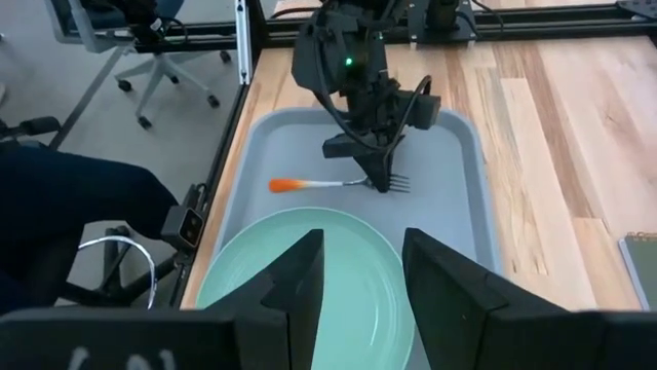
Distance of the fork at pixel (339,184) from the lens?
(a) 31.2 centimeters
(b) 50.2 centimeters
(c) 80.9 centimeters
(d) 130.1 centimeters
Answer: (b)
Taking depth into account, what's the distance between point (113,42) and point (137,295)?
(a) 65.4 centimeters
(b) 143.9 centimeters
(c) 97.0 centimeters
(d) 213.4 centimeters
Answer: (b)
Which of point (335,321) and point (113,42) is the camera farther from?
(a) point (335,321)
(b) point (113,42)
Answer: (b)
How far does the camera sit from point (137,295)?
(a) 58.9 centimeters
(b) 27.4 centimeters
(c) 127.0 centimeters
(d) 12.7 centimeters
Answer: (c)
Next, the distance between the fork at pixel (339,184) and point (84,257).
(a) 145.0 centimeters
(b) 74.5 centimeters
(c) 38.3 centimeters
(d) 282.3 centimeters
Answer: (a)
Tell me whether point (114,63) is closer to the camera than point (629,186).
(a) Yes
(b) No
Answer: (b)
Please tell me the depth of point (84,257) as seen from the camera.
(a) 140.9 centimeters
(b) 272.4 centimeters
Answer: (a)
